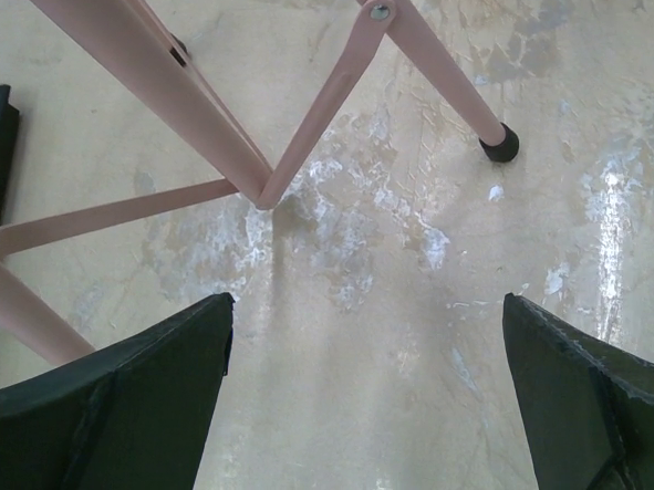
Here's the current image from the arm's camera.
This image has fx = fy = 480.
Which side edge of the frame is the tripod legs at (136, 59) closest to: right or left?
left
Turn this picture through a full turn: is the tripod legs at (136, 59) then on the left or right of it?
left
